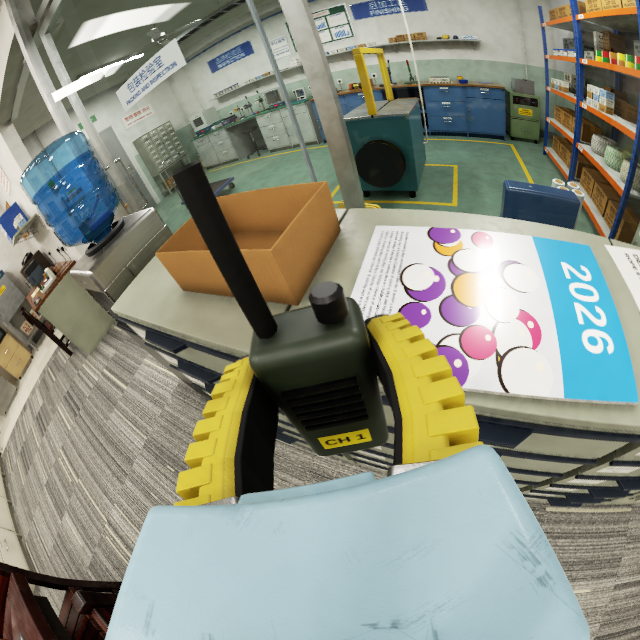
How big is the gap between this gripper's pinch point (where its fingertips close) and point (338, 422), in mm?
33

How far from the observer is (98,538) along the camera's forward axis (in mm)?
954

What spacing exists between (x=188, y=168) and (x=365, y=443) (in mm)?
170

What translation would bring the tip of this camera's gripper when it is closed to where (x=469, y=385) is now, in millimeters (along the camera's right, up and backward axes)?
(163, -49, -133)

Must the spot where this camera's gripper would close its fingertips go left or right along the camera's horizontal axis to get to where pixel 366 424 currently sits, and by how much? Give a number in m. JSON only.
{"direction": "right", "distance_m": 0.026}

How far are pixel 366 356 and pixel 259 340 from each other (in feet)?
0.149

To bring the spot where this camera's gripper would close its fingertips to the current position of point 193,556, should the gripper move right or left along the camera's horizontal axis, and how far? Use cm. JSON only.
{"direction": "left", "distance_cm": 2.3}

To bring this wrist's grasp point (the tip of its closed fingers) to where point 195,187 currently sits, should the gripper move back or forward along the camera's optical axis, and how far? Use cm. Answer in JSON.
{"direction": "back", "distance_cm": 6.4}

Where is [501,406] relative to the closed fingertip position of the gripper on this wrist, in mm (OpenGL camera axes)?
(197, -72, -113)

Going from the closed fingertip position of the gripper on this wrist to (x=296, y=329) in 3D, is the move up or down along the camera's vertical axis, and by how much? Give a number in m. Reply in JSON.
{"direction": "up", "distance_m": 0.018}

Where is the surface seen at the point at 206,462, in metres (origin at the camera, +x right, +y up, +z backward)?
(-0.035, -0.044, -0.075)

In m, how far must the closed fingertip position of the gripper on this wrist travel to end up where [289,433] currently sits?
0.897

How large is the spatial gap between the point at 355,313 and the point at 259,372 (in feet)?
0.153

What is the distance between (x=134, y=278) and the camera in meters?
0.770

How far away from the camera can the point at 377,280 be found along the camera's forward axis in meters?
0.409

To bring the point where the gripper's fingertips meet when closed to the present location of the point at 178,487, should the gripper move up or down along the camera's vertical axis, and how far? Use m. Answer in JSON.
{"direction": "down", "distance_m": 0.028}

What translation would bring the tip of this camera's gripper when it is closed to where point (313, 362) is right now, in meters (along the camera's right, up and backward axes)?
(-0.002, 0.005, 0.028)

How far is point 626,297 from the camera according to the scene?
0.255 metres

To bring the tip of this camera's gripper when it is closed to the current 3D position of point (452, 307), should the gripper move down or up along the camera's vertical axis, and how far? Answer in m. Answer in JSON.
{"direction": "up", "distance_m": 0.039}

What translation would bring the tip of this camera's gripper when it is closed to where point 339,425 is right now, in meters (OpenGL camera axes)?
(0.011, -0.035, -0.007)
